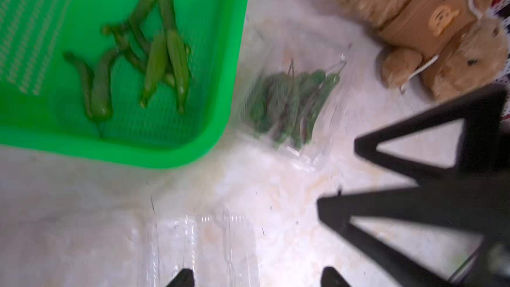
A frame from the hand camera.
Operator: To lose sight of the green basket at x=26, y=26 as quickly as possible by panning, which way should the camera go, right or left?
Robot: right
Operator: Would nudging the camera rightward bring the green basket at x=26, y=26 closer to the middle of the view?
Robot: no
